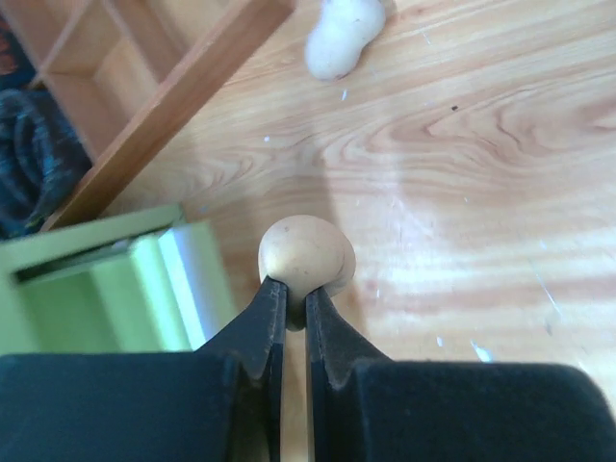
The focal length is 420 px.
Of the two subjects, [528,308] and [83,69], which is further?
[83,69]

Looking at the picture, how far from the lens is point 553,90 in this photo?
0.22 metres

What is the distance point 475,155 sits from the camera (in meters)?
0.25

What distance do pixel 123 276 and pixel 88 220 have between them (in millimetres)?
140

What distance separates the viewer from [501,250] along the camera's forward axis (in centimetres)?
25.1

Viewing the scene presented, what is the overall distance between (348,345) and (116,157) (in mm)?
277

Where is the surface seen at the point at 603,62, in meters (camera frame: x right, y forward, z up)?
(0.150, 0.213, 0.086)

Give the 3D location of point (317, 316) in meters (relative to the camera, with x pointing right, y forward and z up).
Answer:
(0.002, 0.104, -0.021)

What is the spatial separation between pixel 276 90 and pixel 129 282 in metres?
0.16

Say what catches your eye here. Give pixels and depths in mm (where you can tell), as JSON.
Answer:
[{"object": "green box", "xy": [59, 309], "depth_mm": 251}, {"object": "divided tray", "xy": [173, 91], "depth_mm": 270}, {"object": "beige sponge", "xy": [305, 255]}]

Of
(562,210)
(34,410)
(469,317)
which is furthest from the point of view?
(469,317)

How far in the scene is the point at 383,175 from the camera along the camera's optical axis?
27.1 centimetres

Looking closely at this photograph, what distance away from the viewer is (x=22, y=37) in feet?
1.02

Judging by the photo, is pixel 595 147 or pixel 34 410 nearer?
pixel 34 410

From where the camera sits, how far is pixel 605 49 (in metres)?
0.21

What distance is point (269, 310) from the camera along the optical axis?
0.353 ft

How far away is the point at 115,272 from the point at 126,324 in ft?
0.12

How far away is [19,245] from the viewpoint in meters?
0.22
